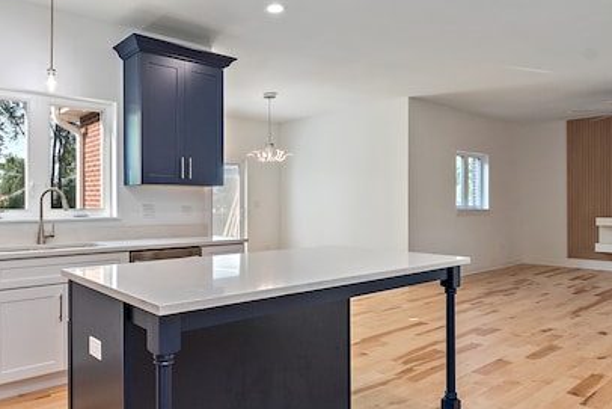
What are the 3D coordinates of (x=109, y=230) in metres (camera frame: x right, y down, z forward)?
(-1.62, 0.21, 3.62)

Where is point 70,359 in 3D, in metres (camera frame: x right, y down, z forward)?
(-1.04, 0.69, 1.94)

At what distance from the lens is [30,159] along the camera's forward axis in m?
3.27

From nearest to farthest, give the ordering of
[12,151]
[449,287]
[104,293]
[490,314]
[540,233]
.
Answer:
[104,293] → [449,287] → [12,151] → [490,314] → [540,233]

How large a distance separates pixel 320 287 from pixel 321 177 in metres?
6.44

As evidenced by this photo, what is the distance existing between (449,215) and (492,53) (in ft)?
10.4

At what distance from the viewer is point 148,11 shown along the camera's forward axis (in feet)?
11.5

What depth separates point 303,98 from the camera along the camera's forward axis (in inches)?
274

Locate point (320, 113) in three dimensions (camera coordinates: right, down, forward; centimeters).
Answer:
(20, -156, 815)

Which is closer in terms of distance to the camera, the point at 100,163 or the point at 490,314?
the point at 100,163

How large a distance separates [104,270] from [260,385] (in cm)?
85

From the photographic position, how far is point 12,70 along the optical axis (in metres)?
3.12

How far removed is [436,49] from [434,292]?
317cm

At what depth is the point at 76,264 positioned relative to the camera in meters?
2.90

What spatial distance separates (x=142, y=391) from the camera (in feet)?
5.32

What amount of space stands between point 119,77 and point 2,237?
157 centimetres

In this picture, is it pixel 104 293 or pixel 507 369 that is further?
pixel 507 369

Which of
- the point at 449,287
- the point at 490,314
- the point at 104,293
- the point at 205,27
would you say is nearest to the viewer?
the point at 104,293

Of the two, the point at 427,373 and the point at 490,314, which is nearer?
the point at 427,373

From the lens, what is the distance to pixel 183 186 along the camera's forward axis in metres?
4.01

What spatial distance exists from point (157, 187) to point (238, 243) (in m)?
0.88

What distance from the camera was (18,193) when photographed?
3.23 metres

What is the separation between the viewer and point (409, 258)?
2535mm
